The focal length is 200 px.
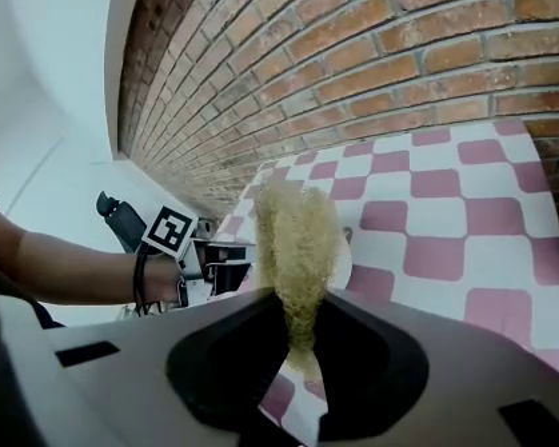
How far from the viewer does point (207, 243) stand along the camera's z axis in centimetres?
29.4

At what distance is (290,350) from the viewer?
11.3cm

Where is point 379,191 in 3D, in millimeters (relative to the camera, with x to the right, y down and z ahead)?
(194, -58, 358)

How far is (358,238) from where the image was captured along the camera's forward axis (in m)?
0.339

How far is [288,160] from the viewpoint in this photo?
0.654 meters

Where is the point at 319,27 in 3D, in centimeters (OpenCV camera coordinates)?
(7.0, -37.0, 26.8)

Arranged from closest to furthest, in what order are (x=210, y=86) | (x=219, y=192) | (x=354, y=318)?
(x=354, y=318)
(x=210, y=86)
(x=219, y=192)

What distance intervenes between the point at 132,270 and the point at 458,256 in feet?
1.521

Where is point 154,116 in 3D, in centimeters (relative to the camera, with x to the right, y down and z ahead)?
(-69.5, -54.7, 90.7)

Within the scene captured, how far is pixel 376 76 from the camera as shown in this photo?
1.002ft

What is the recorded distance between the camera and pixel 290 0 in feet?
0.783

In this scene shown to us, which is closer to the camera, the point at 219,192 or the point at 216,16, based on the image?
the point at 216,16

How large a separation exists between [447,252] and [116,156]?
309.2cm

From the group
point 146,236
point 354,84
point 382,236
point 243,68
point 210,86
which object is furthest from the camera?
point 210,86

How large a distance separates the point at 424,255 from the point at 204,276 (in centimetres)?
31.8

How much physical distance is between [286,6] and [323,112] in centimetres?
26.2

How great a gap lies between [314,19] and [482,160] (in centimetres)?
40.8

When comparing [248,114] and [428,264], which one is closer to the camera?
[428,264]

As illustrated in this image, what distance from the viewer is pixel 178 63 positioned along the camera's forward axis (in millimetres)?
506

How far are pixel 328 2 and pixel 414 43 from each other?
171mm

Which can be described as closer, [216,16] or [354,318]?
[354,318]

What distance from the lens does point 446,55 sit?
0.200m

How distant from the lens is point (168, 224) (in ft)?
0.890
